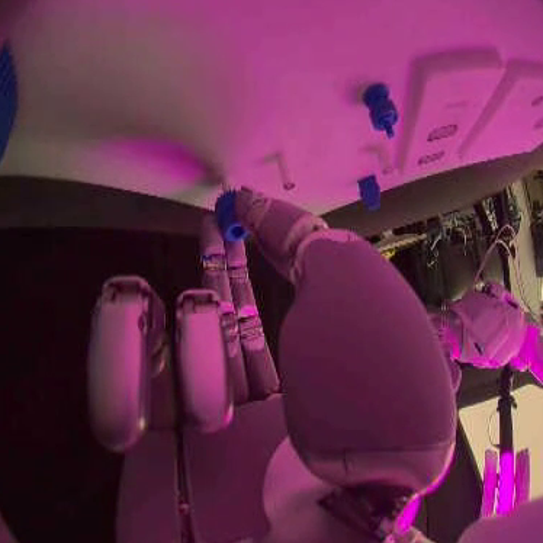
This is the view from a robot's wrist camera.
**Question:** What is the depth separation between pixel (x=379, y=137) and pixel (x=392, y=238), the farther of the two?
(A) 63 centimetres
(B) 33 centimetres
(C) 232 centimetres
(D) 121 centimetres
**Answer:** D

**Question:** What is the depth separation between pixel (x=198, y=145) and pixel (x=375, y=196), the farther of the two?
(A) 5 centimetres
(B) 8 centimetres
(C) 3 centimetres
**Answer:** B

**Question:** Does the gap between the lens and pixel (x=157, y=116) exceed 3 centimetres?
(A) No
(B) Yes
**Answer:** B

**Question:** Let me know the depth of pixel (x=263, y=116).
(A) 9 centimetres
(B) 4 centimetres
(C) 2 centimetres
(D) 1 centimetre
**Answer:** A

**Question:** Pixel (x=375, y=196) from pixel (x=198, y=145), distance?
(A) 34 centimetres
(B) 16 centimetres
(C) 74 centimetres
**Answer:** B

